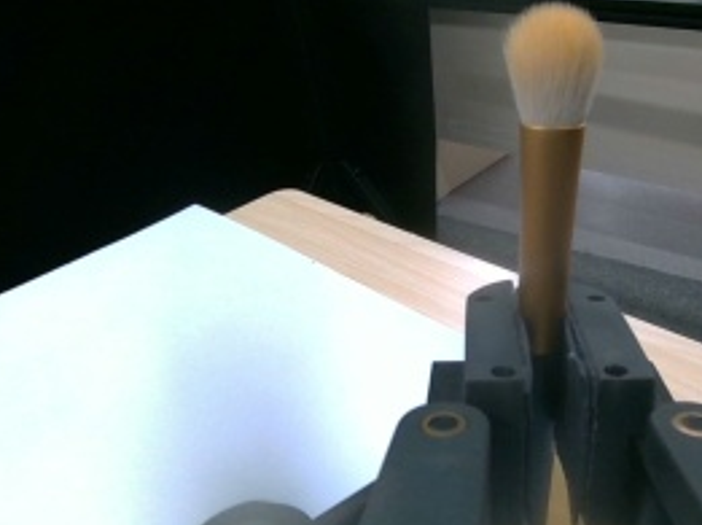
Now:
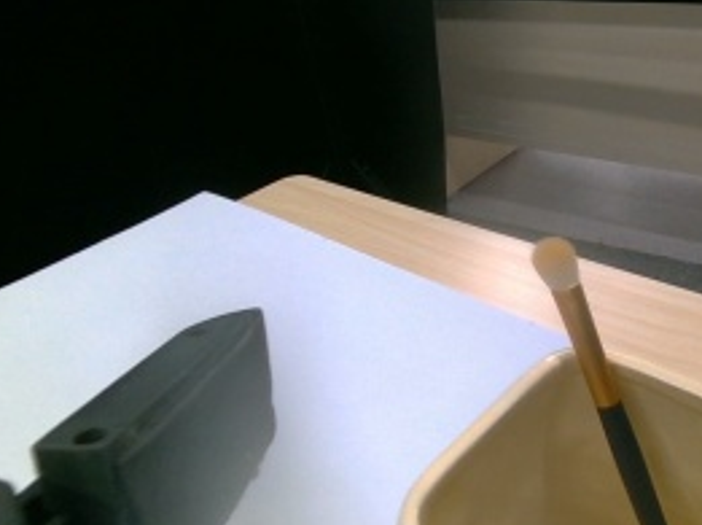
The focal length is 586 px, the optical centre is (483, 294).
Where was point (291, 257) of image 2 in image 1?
[279, 279]
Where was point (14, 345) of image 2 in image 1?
[2, 361]
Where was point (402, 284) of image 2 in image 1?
[386, 312]
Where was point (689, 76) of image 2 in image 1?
[679, 94]
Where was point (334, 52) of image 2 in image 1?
[329, 54]
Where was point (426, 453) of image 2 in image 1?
hidden
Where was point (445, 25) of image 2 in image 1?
[440, 30]
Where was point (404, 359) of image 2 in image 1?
[385, 391]
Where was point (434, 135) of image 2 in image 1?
[425, 142]
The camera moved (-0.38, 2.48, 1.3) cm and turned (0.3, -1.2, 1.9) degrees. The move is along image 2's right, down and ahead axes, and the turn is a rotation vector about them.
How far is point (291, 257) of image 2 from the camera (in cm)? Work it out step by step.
Same point in image 1: (279, 279)
Lens distortion: small
Corrected for the turn = (279, 279) rotated by (-0.3, 1.2, -1.9) degrees = (292, 289)
Shift in y = 289 - 257 = 32 px
Pixels from centre = 289 - 294 = -5 px
Depth = (focal length * move down - pixels from centre * move ahead) / shift = (586 * 2.48 - (-5) * 1.3) / 32 = (1453.28 - (-6.5)) / 32 = 1459.78 / 32 = 45.6 cm
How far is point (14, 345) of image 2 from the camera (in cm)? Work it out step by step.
Same point in image 1: (2, 361)
Lens distortion: small
Corrected for the turn = (2, 361) rotated by (-0.3, 1.2, -1.9) degrees = (24, 378)
Shift in y = 378 - 345 = 33 px
Pixels from centre = 378 - 294 = 84 px
Depth = (focal length * move down - pixels from centre * move ahead) / shift = (586 * 2.48 - 84 * 1.3) / 33 = (1453.28 - 109.2) / 33 = 1344.08 / 33 = 40.7 cm
